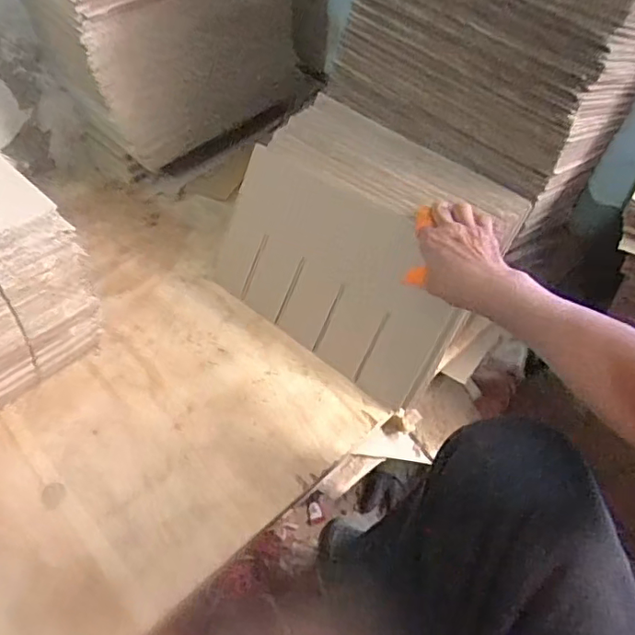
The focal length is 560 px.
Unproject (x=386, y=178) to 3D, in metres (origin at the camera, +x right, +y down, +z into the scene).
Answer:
(0.086, -0.174, 0.705)

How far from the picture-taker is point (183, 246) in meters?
0.890

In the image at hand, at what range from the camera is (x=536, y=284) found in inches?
19.85

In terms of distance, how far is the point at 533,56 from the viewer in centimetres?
60.7

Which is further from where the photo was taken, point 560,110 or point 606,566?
point 606,566

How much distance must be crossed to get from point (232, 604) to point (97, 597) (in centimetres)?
37.6

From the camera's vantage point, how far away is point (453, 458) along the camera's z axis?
0.748m

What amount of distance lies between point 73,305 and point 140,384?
4.95 inches

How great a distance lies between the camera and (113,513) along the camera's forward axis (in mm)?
591

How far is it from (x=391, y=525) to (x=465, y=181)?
17.98 inches

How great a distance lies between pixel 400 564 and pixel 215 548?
29.0 centimetres

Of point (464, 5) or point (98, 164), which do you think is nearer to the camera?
point (464, 5)

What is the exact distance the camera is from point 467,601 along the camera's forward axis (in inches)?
28.04

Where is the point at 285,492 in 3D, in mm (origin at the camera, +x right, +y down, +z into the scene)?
(-34, 190, 613)

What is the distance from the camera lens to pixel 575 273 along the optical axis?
939 millimetres

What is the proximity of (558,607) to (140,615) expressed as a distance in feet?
1.612

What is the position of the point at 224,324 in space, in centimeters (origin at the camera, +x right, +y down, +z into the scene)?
(-13.0, 1.0, 78.4)

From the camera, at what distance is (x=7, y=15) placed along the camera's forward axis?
865 mm

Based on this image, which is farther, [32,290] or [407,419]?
[407,419]

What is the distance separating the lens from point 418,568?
73.8 cm

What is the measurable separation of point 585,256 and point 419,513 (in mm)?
501

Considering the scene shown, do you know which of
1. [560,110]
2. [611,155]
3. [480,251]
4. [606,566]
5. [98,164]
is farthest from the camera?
[98,164]

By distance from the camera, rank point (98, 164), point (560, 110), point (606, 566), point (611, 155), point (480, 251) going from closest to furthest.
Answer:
point (480, 251) → point (560, 110) → point (606, 566) → point (611, 155) → point (98, 164)
